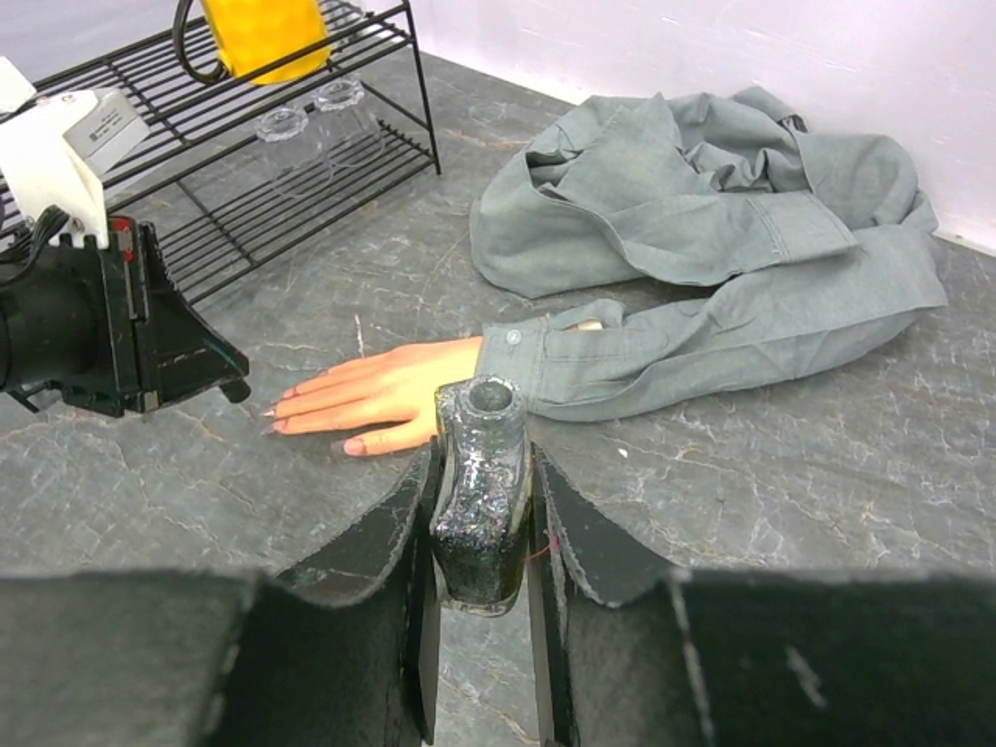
**Question:** Grasp planning: width of the grey buttoned shirt sleeve at (x=696, y=190)?
**Answer:** Roughly 36.4 cm

**Question:** Depth to the grey buttoned shirt sleeve at (x=696, y=190), please.
**Answer:** Roughly 52.7 cm

